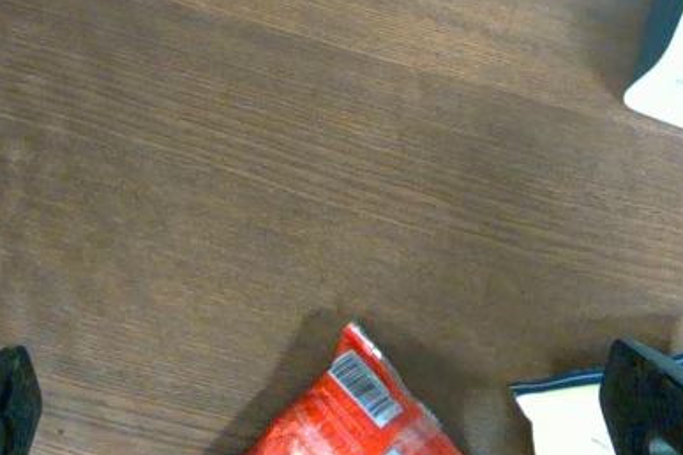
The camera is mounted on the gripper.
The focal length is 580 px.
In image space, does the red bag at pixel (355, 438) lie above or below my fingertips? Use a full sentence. The red bag at pixel (355, 438) appears below the fingertips in the photo.
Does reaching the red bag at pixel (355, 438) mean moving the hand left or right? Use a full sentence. Relative to my fingers, the red bag is on my right.
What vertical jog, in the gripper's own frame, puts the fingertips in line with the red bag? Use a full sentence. The vertical component of the red bag's offset from the gripper axis, in the wrist image, is 18.3 cm down.
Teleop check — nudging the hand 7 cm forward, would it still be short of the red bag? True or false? true
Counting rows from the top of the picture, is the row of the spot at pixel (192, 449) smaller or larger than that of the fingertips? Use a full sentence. The row number is larger for the spot at pixel (192, 449).
